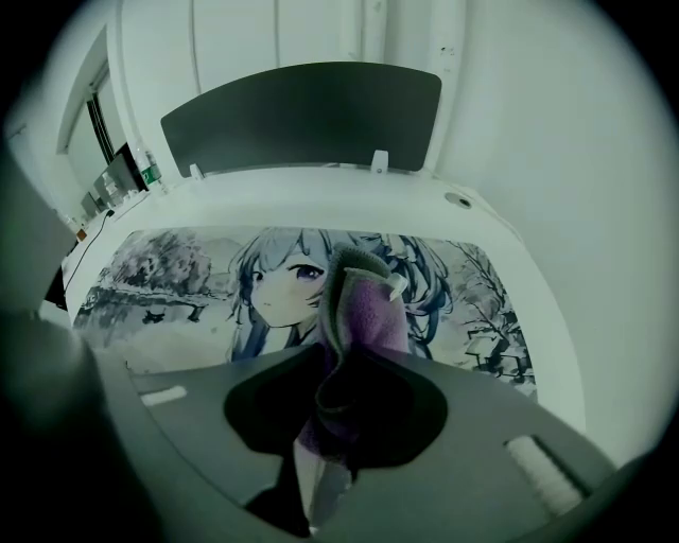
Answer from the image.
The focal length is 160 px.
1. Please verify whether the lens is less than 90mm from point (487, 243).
no
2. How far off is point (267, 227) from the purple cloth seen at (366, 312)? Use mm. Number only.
191
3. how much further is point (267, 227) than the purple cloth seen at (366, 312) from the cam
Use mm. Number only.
115
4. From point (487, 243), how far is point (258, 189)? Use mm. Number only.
460
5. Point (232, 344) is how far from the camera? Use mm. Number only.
119
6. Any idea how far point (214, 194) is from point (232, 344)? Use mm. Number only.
374
